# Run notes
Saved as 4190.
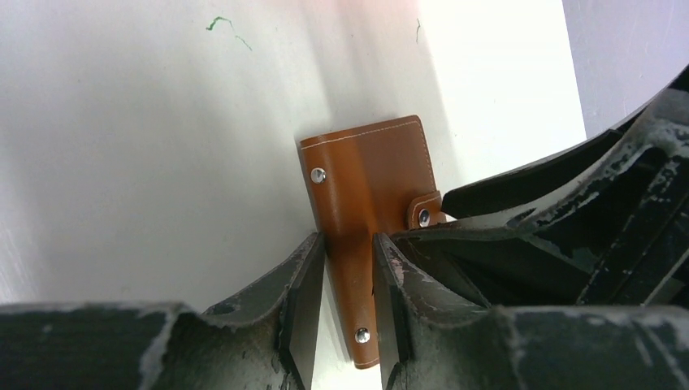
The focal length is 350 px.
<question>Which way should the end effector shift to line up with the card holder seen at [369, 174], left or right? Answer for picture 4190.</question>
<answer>right</answer>
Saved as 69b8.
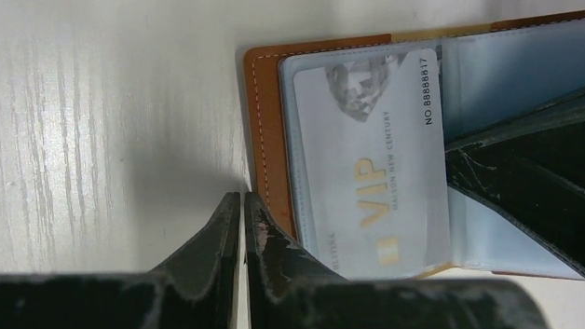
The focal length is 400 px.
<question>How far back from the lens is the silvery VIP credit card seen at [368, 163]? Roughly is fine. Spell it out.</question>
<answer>six inches</answer>
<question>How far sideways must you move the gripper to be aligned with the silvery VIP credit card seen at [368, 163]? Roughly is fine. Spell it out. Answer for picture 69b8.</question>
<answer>right: two inches</answer>
